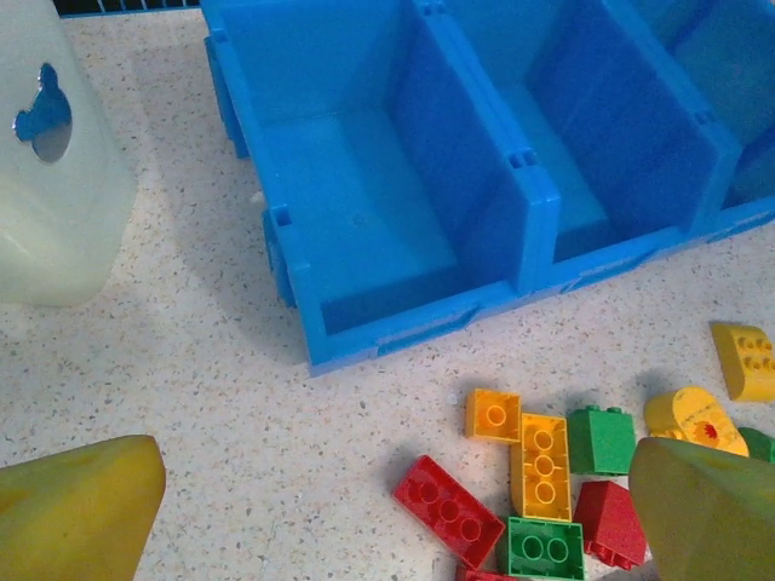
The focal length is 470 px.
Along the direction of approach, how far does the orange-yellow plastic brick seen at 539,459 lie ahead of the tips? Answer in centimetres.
15.7 cm
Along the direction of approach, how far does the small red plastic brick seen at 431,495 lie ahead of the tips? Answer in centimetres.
13.2 cm
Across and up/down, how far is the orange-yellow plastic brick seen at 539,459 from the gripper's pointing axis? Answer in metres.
right by 0.095 m and down by 0.165 m
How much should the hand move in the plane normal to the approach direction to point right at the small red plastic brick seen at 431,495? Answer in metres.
right by 0.023 m and down by 0.170 m
